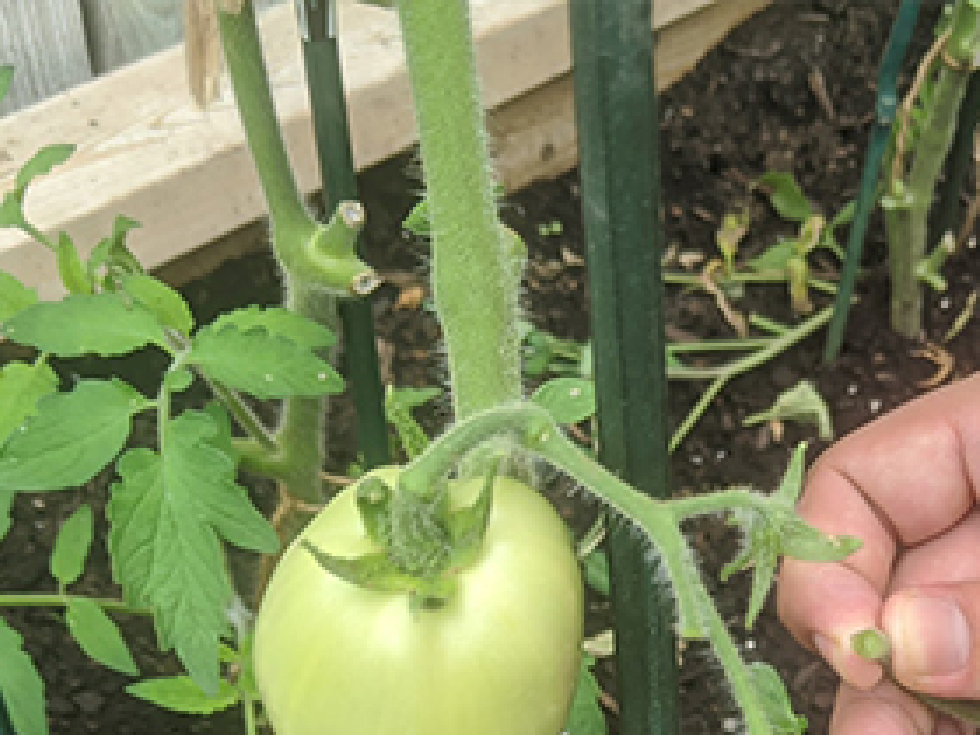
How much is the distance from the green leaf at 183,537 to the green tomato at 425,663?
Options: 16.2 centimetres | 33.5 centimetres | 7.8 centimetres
16.2 centimetres
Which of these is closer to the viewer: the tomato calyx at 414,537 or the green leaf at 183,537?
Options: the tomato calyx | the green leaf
the tomato calyx
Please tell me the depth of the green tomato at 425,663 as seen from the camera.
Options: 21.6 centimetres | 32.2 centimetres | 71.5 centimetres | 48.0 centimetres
48.0 centimetres
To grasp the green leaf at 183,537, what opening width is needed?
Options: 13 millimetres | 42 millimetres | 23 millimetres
42 millimetres
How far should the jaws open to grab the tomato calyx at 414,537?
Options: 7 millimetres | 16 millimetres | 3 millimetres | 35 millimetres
35 millimetres
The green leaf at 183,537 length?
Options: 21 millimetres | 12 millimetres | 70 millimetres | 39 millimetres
70 millimetres
